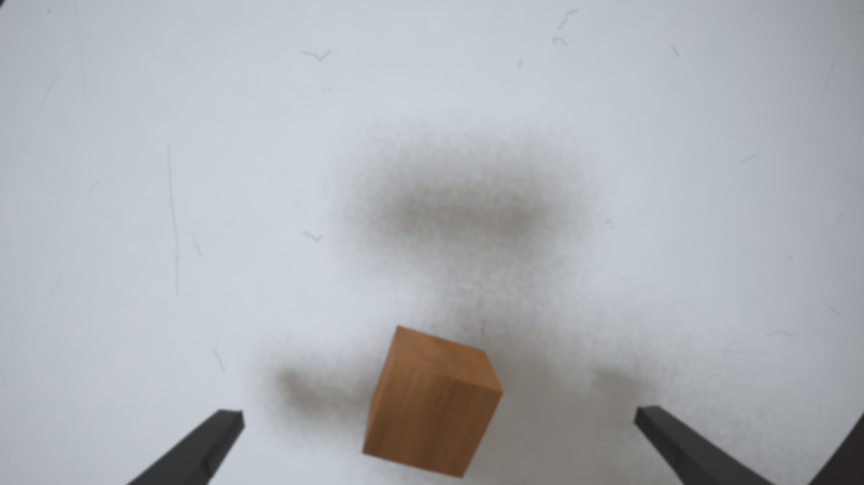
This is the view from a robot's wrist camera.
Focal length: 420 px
The straight-line distance between the gripper tips and the block near (432,403) is 0.011 meters.
Lining my fingers up with the spot at pixel (592,333) takes a sideways move of 0.056 meters to the right.
The lateral move that lines the hand up with the spot at pixel (381,46) is 0.019 meters to the left.
The alignment correction needed for the spot at pixel (584,37) in the gripper's own frame is 0.051 meters to the right and 0.112 meters up.
Only counting the approach direction, the spot at pixel (584,37) is forward of the fingertip plane by 0.045 meters.
